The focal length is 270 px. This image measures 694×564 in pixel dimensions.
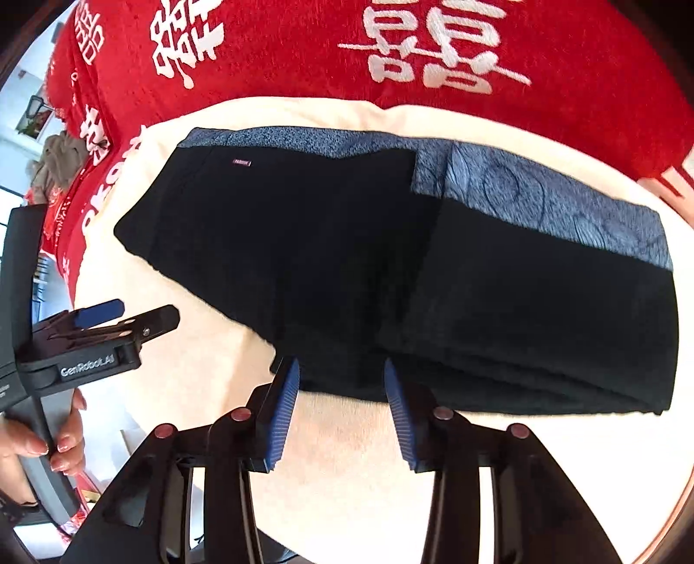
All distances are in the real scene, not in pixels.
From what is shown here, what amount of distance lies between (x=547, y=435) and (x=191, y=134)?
0.514 meters

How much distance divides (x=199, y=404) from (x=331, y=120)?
306mm

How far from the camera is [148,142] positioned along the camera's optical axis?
0.348 meters

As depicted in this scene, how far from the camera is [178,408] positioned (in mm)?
215

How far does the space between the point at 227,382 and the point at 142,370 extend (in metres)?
0.134

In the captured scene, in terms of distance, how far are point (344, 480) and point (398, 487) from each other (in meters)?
0.041

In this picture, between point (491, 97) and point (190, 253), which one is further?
point (190, 253)

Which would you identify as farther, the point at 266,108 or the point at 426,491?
the point at 266,108

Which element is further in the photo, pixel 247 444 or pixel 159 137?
pixel 159 137

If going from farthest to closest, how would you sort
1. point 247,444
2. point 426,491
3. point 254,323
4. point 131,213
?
point 131,213 > point 254,323 > point 426,491 > point 247,444

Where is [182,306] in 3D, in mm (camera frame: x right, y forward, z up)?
(-156, 231, -11)

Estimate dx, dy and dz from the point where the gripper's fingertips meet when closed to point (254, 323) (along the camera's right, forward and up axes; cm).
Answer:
(-6.8, 7.1, 1.4)

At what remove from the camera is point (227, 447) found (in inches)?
2.38

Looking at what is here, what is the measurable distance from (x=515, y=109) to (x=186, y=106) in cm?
45.2

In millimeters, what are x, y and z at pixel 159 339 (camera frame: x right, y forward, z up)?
(-191, 233, -47)

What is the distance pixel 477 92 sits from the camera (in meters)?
0.156

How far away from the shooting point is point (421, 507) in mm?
136

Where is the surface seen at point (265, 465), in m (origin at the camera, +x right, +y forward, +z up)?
(-0.021, 0.062, -0.048)

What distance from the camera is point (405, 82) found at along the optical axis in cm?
18.4

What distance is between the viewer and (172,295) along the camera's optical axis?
0.783 feet

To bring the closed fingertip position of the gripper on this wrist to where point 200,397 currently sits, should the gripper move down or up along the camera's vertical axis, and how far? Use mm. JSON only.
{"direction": "down", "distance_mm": 58}

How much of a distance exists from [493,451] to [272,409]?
0.073 metres

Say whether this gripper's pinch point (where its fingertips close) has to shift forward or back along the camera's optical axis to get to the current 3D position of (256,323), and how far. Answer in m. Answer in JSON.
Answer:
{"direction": "forward", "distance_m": 0.070}

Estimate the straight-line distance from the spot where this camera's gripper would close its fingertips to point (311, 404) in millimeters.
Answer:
76

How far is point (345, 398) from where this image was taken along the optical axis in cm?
18.0

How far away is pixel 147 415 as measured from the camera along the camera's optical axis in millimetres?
229

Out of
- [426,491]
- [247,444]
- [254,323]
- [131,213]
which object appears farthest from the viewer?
[131,213]
